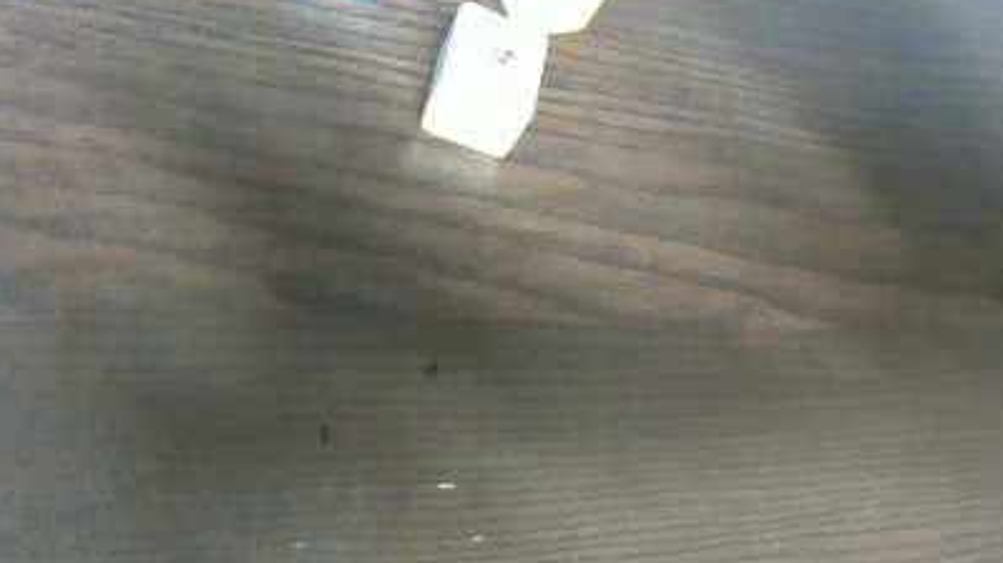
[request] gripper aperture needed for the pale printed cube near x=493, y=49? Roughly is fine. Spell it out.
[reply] thirty-one millimetres
